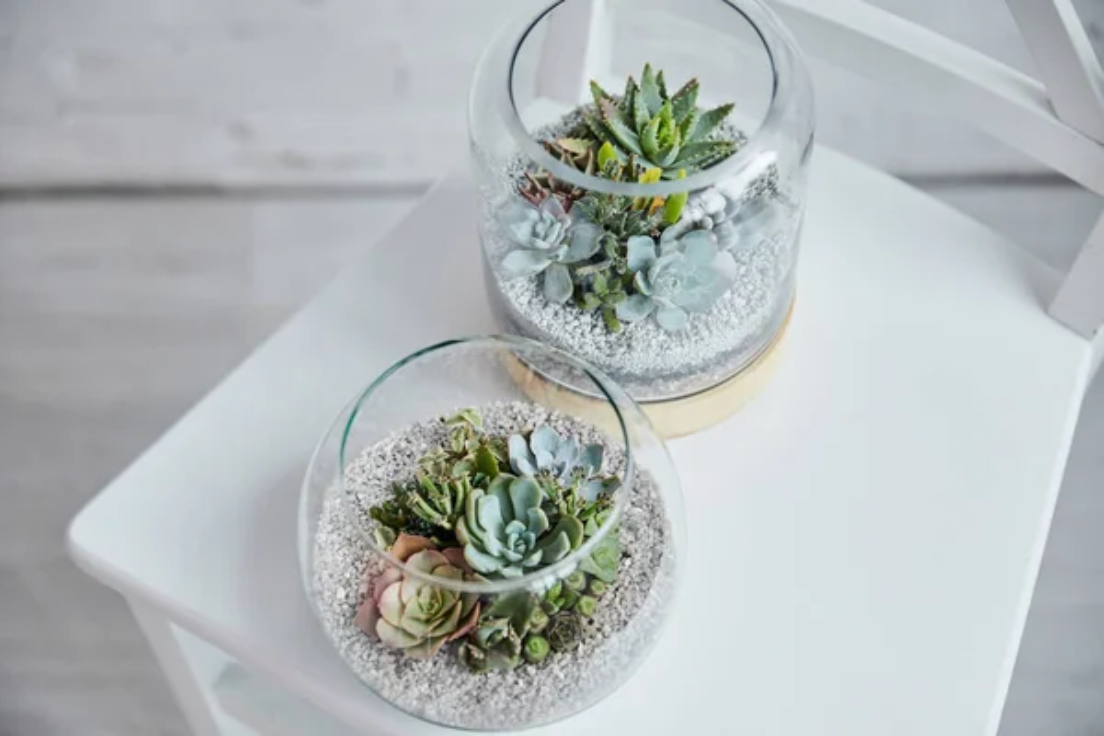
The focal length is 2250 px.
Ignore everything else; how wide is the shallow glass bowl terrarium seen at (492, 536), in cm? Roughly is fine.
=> I'd put it at 20 cm.
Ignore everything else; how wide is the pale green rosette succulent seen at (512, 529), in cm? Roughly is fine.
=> I'd put it at 6 cm.
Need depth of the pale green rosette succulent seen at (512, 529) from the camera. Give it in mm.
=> 1112 mm or so.
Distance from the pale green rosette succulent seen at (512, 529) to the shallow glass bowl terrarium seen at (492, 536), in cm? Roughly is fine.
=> Roughly 1 cm.
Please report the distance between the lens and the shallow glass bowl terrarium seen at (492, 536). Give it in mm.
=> Around 1112 mm.
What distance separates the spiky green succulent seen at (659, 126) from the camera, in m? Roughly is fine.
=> Roughly 1.22 m from the viewpoint.
